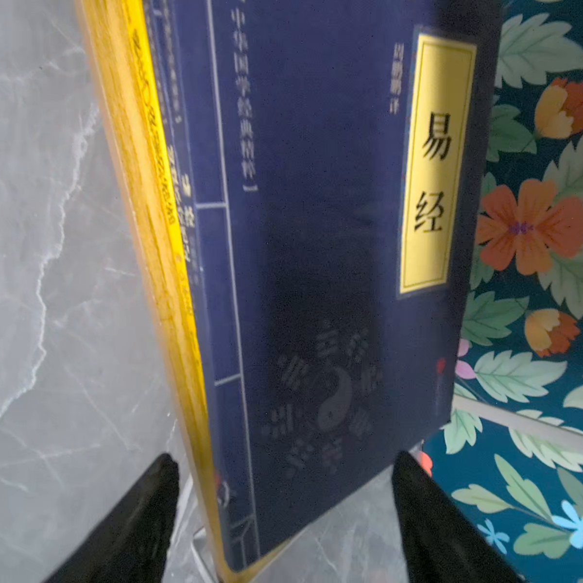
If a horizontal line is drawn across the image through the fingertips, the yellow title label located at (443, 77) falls above it.
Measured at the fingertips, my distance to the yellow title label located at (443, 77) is 0.142 m.
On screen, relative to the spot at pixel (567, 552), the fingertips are higher.
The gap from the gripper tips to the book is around 0.094 m.
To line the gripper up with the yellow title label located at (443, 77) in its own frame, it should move 0.064 m right and 0.096 m up.
